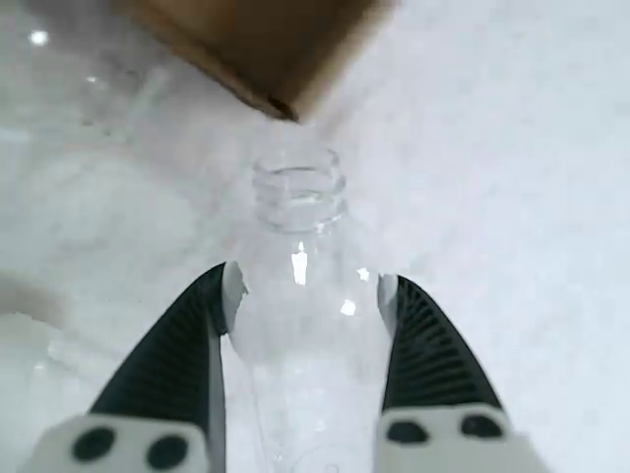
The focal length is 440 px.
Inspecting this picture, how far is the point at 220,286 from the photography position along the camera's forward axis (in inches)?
5.11

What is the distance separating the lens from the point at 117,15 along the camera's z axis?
0.459ft

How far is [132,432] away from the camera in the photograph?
0.245 ft

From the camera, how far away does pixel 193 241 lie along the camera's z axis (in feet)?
0.534

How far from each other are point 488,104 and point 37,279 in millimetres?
177

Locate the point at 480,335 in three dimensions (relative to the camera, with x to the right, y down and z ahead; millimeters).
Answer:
(66, 42, 188)

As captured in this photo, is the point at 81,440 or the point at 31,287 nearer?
the point at 81,440

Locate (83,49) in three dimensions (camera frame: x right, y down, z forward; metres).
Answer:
(-0.076, -0.059, 0.141)

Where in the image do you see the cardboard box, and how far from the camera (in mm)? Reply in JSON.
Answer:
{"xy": [267, 44], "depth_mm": 151}

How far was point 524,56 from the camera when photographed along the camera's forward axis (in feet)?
0.549

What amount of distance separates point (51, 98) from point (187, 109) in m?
0.042

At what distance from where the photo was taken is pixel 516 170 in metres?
0.174

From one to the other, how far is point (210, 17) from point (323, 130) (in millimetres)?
52

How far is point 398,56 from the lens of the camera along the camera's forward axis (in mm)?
159

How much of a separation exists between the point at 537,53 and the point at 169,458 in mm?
177

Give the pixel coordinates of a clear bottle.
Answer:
(298, 188)

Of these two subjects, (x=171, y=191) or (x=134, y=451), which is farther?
(x=171, y=191)

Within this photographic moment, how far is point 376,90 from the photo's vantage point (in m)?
0.161

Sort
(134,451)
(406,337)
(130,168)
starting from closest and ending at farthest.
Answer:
(134,451)
(406,337)
(130,168)
